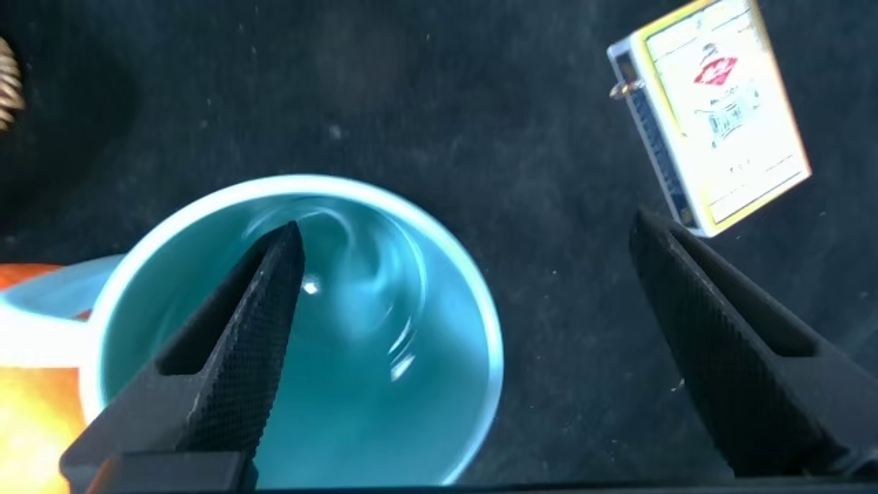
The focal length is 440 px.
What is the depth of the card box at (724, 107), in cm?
19.5
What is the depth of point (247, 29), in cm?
16.5
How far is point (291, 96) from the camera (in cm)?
17.0
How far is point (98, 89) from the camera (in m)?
0.156
